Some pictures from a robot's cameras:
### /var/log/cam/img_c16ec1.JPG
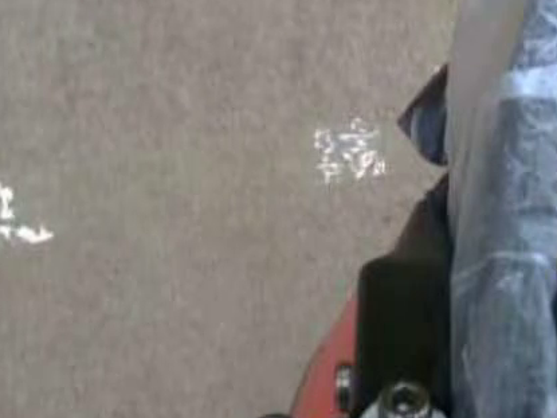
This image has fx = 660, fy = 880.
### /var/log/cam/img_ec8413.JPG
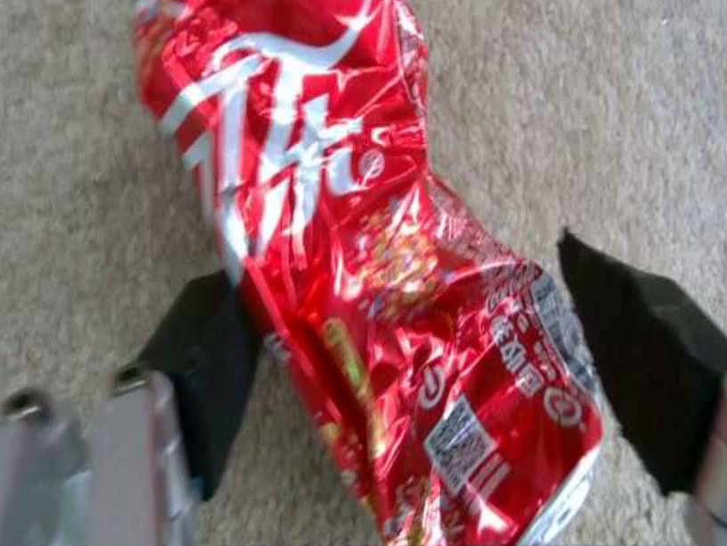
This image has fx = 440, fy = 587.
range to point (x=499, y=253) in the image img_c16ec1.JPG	9.6 centimeters
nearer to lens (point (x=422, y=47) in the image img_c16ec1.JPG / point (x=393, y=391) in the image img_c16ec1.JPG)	Point (x=393, y=391) in the image img_c16ec1.JPG
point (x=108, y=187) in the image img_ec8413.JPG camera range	11.6 centimeters
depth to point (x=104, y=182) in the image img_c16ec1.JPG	50.5 centimeters
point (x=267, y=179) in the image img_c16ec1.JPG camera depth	52.0 centimeters
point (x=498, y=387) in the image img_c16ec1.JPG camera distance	9.1 centimeters
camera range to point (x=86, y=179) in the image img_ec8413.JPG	11.4 centimeters
